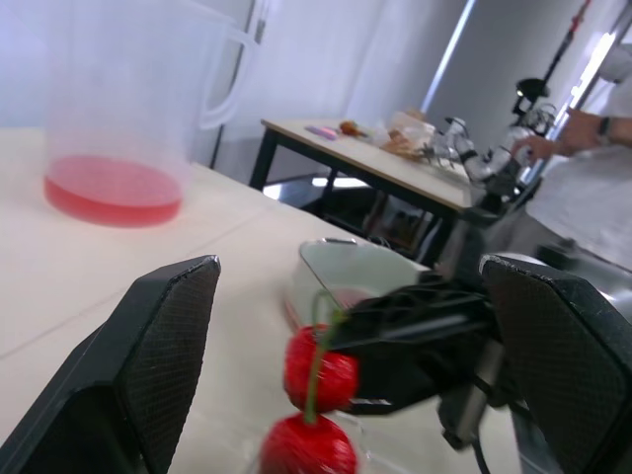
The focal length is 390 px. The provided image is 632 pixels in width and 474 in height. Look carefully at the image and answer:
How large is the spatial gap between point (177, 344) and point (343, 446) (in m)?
0.056

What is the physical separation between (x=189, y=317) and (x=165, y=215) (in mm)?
453

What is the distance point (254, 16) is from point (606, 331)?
130.8cm

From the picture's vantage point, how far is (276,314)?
39.8 cm

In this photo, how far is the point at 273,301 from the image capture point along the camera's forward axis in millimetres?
417

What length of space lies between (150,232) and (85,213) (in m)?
0.072

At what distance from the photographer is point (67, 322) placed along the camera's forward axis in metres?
0.301

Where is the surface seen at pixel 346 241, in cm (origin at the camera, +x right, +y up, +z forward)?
(3.2, 0.0, 45.7)

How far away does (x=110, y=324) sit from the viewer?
6.5 cm

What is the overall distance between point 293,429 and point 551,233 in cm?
103.8

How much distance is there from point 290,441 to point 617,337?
7.8 cm

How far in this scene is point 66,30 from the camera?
0.374 meters

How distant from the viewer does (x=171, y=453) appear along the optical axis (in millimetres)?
72

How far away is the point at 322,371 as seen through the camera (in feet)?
0.360

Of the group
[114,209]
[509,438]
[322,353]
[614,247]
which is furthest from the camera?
[614,247]

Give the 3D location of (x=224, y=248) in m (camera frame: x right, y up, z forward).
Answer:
(-0.119, -0.009, 0.490)

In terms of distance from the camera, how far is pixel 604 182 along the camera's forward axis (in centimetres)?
93.1

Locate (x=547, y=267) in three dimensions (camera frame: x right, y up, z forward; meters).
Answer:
(0.049, -0.006, 0.084)

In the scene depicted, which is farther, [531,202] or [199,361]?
[531,202]

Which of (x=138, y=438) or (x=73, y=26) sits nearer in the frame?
(x=138, y=438)

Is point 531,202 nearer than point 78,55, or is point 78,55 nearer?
point 78,55

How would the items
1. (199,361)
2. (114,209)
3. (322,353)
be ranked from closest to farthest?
(199,361)
(322,353)
(114,209)

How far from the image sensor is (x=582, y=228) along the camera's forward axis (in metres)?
0.941
